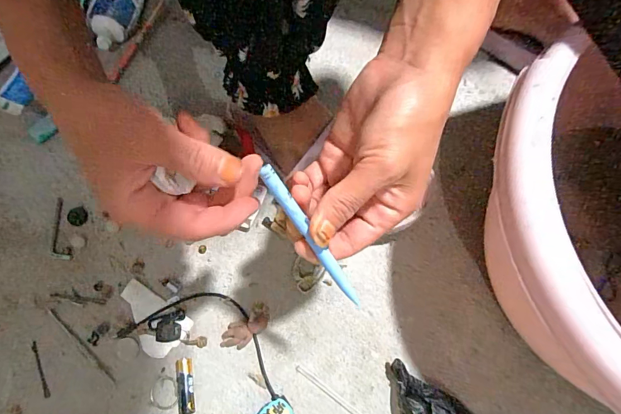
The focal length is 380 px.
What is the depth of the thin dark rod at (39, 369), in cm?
36.1
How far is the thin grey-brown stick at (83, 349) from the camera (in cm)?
36.8
